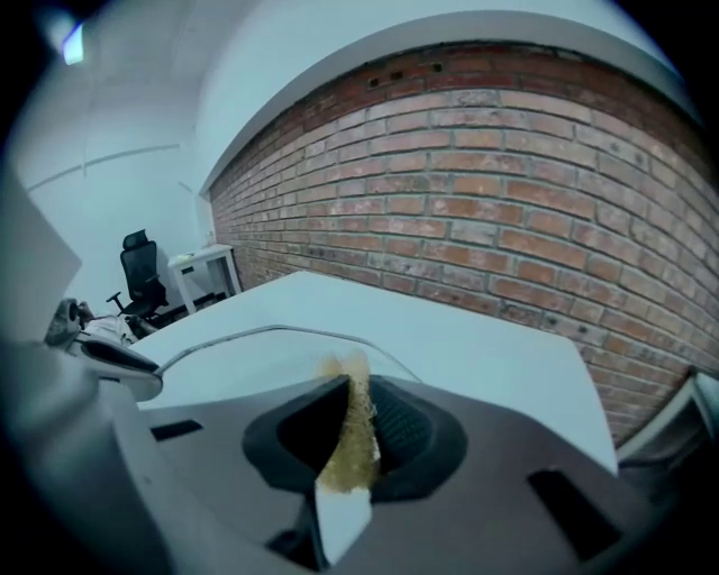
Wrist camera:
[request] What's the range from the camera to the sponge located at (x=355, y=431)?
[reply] The sponge located at (x=355, y=431) sits about 9.3 centimeters away.
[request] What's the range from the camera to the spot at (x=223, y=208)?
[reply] The spot at (x=223, y=208) sits about 127.0 centimeters away.
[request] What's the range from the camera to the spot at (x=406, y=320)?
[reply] The spot at (x=406, y=320) sits about 31.9 centimeters away.
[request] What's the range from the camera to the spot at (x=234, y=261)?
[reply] The spot at (x=234, y=261) sits about 142.7 centimeters away.
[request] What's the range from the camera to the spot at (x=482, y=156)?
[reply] The spot at (x=482, y=156) sits about 27.8 centimeters away.
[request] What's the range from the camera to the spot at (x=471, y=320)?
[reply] The spot at (x=471, y=320) sits about 30.8 centimeters away.
